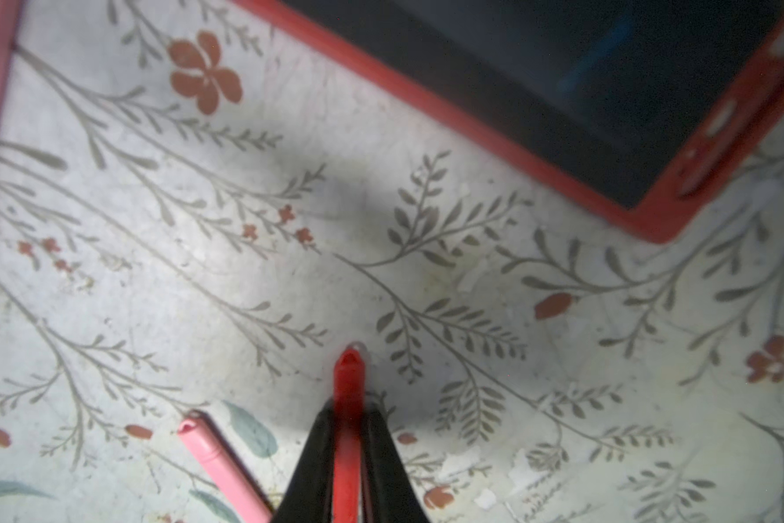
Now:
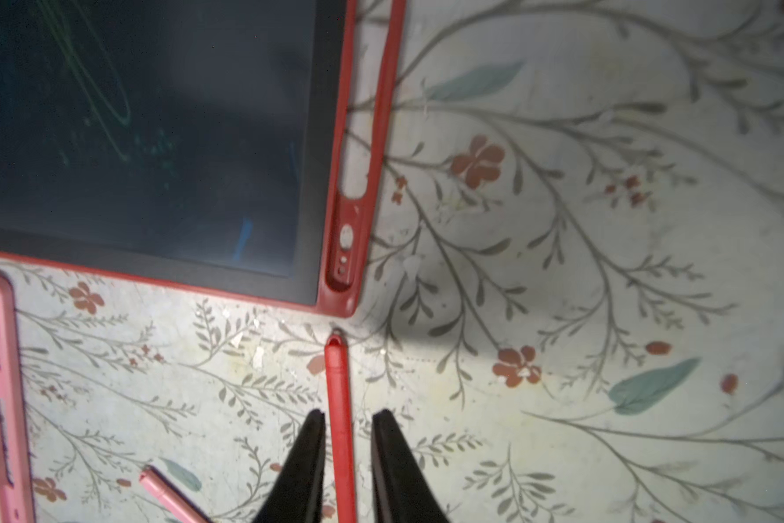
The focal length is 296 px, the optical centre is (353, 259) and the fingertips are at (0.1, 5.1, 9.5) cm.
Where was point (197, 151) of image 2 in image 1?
out of view
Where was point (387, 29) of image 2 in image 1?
out of view
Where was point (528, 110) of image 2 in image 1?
out of view
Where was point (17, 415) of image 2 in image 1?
out of view
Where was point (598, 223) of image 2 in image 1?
out of view
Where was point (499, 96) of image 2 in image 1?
out of view
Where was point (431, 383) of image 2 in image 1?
[671, 361]
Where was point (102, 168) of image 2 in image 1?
out of view
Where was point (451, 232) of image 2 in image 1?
out of view
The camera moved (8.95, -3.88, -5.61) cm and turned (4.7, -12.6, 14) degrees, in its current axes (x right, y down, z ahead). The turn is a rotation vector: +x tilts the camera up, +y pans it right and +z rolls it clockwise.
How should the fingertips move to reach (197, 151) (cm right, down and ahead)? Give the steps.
Match in image 1: out of view, so can't triangulate
Depth ≈ 10.1 cm
Right of the camera ≈ -5.3 cm
Down from the camera ≈ -3.4 cm
Offset = (right, down, depth) − fingertips = (-5.3, -3.4, 10.1) − (0.1, 5.1, 9.5) = (-5.4, -8.5, 0.6) cm
Between the fingers? no
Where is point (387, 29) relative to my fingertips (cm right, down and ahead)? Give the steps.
Match in image 1: out of view, so can't triangulate
Depth ≈ 8.8 cm
Right of the camera ≈ 1.0 cm
Down from the camera ≈ -6.4 cm
Offset = (right, down, depth) − fingertips = (1.0, -6.4, 8.8) − (0.1, 5.1, 9.5) = (0.9, -11.5, -0.7) cm
Between the fingers? no
